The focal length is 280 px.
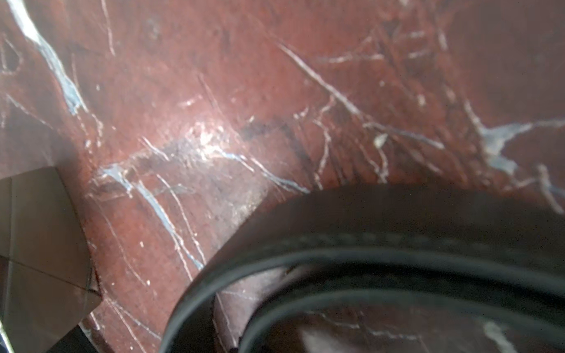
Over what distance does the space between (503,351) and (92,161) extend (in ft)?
0.48

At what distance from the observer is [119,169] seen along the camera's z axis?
0.10 metres

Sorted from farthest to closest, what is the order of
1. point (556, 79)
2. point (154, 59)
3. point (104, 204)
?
point (104, 204) > point (154, 59) > point (556, 79)

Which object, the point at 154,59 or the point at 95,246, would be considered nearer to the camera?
the point at 154,59

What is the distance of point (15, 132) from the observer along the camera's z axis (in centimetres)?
11.1

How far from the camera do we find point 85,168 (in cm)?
10.4

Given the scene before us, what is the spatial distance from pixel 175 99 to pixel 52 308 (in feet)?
0.32

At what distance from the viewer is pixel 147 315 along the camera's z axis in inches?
4.69

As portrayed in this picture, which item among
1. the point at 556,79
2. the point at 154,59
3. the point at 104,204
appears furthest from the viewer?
the point at 104,204

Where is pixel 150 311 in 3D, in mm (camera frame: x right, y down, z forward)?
(-61, 59, 118)

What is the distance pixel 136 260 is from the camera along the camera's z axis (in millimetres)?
111

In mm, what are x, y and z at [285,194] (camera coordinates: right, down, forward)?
(0, 5, 83)

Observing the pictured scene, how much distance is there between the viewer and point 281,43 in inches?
2.87

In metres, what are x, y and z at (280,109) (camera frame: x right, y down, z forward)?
(-0.001, -0.017, 0.077)

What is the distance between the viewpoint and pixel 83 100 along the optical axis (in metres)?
0.10

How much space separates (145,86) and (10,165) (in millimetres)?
94

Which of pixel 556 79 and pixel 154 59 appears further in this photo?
pixel 154 59

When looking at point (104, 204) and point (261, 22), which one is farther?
point (104, 204)

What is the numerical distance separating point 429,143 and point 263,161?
0.137 feet

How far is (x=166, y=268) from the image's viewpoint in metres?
0.11

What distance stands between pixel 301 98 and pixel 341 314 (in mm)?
64

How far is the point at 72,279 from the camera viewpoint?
0.11 meters

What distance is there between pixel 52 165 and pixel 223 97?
0.293 ft
